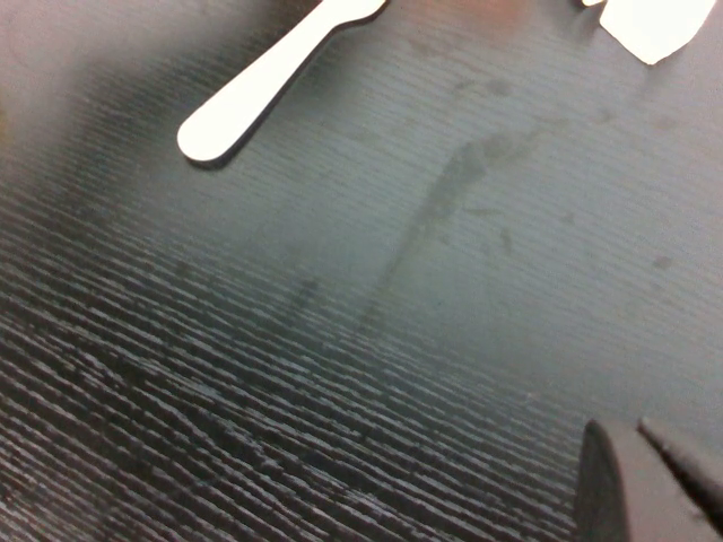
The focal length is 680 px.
(1) How far is it from point (x=652, y=360) over to point (x=533, y=405), in centimeters?
Solution: 4.9 cm.
(2) From the camera, how far is point (x=617, y=233), in centimeters?
Solution: 27.9 cm.
(3) Point (x=356, y=444) — depth, in centimeters?
Solution: 24.7 cm.
(4) Give me the direct distance from point (x=703, y=215) to point (x=356, y=444). Report lengths in centimeters.
Solution: 17.0 cm.
